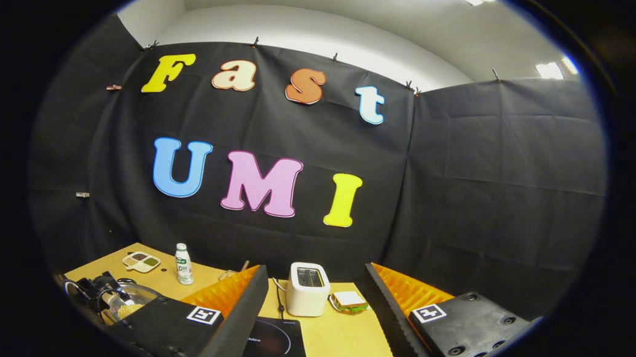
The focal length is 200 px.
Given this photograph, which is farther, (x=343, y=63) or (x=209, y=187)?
(x=343, y=63)

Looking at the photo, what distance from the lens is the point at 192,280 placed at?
22.33 inches

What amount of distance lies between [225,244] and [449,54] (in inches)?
148.53

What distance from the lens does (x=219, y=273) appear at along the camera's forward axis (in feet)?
2.395

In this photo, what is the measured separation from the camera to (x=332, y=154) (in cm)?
111.1

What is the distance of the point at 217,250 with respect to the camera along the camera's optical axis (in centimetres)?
87.8

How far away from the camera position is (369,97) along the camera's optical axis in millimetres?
1249

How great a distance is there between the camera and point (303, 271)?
65.6 centimetres

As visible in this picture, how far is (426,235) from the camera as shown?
1.005 meters

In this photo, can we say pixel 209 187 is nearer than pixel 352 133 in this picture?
Yes

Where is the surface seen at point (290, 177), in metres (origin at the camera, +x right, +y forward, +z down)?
(-0.144, 1.024, -0.003)

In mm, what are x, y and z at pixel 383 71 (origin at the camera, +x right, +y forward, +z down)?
(605, 1493, -1115)

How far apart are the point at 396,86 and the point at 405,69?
1.976 ft

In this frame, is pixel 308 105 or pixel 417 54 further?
pixel 417 54

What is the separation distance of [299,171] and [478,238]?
1067 mm

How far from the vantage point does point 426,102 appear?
130.9 cm

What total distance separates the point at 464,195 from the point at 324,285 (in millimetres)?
921
